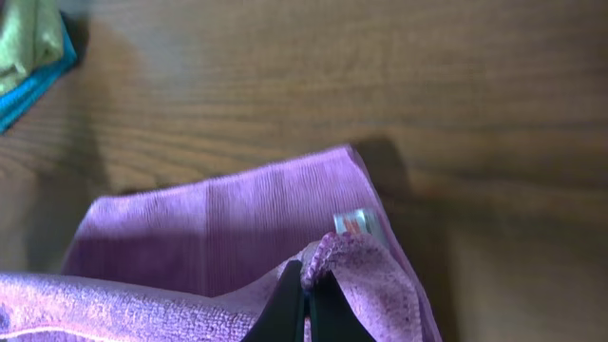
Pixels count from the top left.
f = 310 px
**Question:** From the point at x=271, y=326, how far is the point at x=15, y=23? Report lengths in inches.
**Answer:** 16

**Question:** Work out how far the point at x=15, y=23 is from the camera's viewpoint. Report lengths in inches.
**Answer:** 12

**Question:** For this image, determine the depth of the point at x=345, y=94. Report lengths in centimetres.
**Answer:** 20

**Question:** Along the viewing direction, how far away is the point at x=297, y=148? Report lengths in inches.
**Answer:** 8

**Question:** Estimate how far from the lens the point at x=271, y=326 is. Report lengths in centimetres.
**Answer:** 6

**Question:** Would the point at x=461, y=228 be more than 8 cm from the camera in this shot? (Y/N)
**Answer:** Y.

